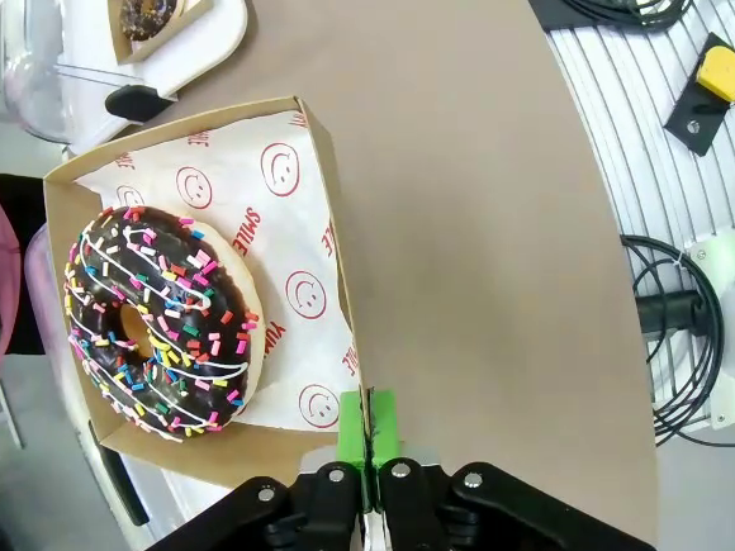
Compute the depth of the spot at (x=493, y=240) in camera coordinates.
14.8 in
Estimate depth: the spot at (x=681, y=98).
16.2 in
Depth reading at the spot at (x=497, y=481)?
3.6 in
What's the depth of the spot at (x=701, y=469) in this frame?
17.8 in
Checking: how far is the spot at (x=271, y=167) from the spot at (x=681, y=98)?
19.5 in
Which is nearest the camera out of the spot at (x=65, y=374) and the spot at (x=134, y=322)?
the spot at (x=134, y=322)
